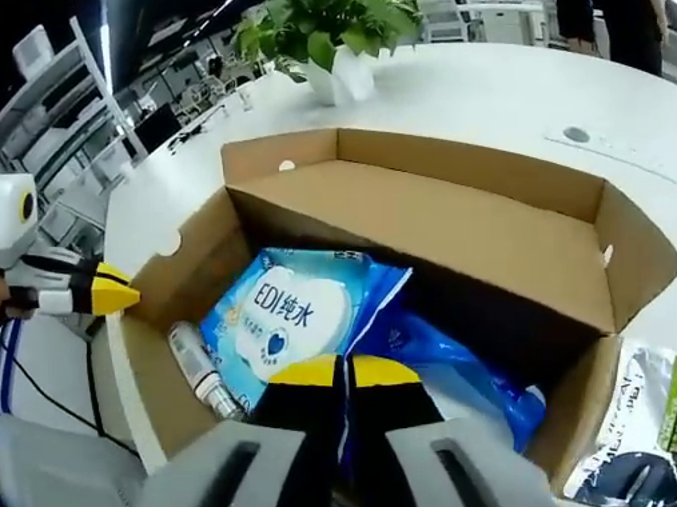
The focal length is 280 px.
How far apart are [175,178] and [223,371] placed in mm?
662

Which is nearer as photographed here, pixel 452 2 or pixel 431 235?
pixel 431 235

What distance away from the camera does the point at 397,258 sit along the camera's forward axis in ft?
0.434

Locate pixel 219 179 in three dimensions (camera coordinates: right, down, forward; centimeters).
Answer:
(-23.3, -14.1, 50.0)

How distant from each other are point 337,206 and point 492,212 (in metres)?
0.107

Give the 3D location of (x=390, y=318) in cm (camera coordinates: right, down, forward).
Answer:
(2.5, 3.1, 13.1)

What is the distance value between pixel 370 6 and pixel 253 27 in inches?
9.60

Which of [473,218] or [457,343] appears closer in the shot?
[457,343]

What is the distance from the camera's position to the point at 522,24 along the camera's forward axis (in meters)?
1.582

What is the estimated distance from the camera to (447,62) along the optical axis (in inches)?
22.08

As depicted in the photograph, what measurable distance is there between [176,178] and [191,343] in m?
0.592

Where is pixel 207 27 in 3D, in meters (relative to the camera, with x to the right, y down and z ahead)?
(-3.024, -5.013, 4.273)

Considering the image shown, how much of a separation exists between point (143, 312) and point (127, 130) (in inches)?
80.06

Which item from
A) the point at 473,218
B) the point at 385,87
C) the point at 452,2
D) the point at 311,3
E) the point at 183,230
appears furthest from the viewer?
the point at 452,2

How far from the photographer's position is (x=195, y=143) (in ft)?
2.759

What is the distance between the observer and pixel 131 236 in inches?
20.33

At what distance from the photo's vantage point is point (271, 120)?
2.101 feet

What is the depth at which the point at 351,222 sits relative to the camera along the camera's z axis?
15.6 centimetres

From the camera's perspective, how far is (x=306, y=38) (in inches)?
15.55

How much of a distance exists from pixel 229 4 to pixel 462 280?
7.341 metres

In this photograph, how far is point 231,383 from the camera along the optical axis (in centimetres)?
15.9

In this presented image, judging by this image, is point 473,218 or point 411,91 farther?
point 411,91

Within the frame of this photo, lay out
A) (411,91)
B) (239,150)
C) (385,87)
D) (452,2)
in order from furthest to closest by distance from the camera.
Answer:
1. (452,2)
2. (385,87)
3. (411,91)
4. (239,150)
